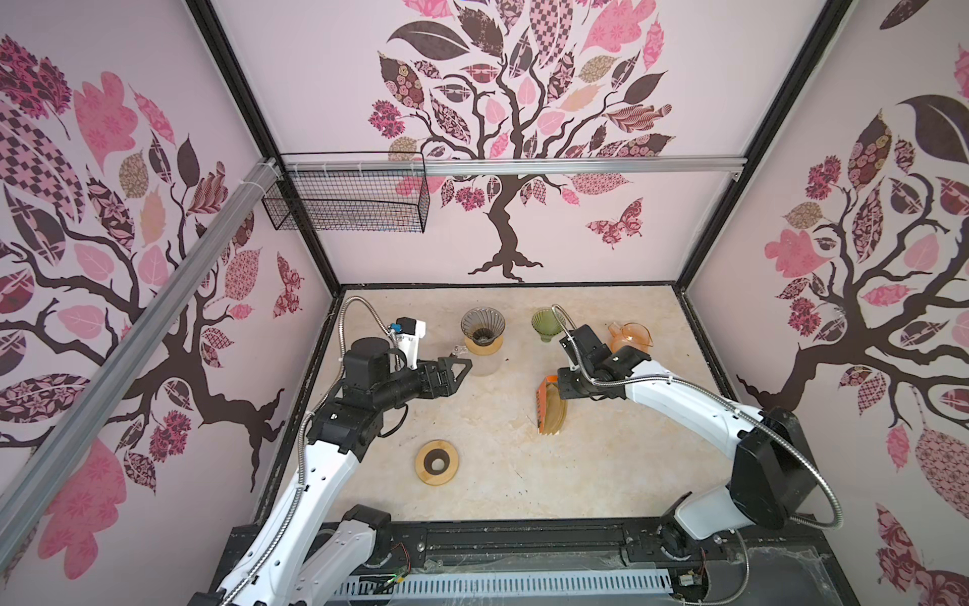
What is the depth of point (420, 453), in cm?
86.0
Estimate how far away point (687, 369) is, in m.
1.035
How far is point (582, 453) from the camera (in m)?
0.892
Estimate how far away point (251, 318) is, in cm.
84.0
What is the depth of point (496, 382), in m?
1.005
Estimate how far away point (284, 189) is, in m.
0.940
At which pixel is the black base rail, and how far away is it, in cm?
(466, 546), 76.2 cm
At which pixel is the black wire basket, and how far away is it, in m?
(313, 191), 0.959 m
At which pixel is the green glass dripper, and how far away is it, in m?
(548, 322), 1.068 m
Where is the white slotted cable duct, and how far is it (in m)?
(650, 579), 0.722 m
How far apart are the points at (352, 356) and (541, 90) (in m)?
0.713
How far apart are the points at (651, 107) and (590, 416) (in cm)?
76.2
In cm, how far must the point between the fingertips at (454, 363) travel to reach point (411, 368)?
10.8
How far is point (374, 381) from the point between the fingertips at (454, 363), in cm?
20.3
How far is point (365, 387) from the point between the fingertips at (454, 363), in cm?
21.9
